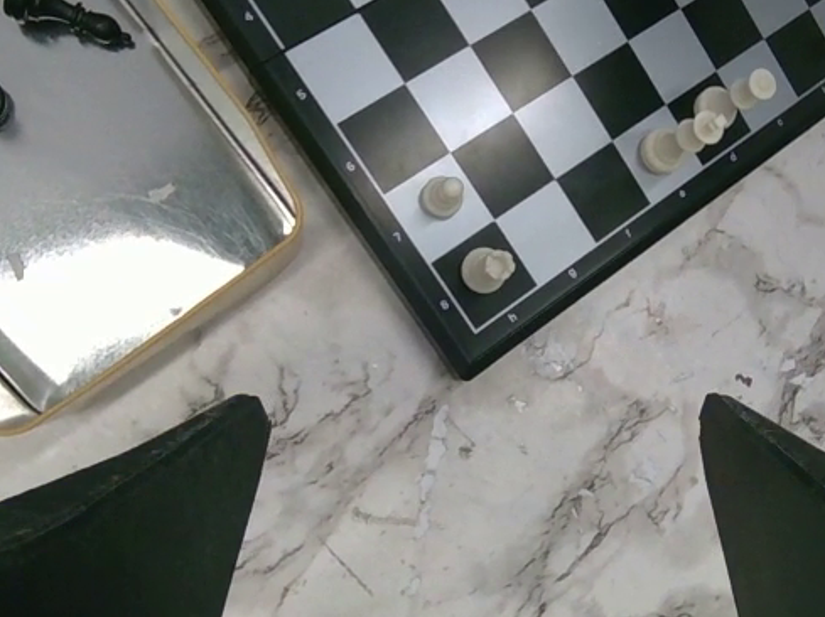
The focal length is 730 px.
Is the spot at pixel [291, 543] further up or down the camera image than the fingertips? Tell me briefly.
In the camera image, the spot at pixel [291, 543] appears further down.
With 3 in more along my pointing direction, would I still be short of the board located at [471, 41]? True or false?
True.
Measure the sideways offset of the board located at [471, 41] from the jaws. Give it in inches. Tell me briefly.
0.4 in to the left.
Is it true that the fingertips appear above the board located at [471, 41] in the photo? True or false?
False.
